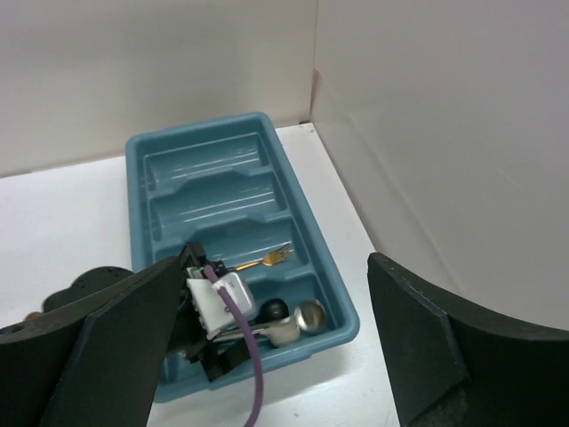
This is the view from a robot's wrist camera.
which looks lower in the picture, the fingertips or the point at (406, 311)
In the picture, the point at (406, 311) appears lower than the fingertips.

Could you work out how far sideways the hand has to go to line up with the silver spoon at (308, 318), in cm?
That's 4.1cm right.

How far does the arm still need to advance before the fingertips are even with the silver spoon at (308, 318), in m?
0.149m in the pointing direction.

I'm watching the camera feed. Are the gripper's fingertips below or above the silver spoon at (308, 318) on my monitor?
In the photo, the gripper's fingertips are above the silver spoon at (308, 318).

